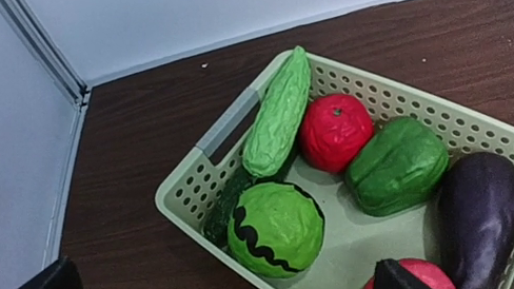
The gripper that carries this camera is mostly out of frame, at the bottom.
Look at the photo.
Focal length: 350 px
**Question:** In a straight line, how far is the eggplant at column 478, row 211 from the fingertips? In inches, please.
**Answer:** 8.9 in.

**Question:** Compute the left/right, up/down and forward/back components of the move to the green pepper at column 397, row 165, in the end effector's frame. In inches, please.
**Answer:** 5.5 in right, 2.8 in down, 6.1 in forward.

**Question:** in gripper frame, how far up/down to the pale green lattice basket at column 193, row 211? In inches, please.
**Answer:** 5.6 in down.

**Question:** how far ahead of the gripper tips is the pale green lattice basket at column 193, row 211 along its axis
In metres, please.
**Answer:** 0.187 m.

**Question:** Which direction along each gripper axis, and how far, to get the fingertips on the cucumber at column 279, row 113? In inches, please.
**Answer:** 1.9 in right, 2.1 in down, 8.6 in forward.

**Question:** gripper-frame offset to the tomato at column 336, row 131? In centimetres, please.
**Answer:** 9.7 cm right, 6.2 cm down, 20.0 cm forward.

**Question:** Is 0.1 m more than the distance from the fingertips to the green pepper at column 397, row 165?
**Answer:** Nope.

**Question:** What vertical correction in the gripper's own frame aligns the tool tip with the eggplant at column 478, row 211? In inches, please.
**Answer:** 3.0 in down.

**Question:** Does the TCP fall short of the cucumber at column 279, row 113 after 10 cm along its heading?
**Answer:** Yep.

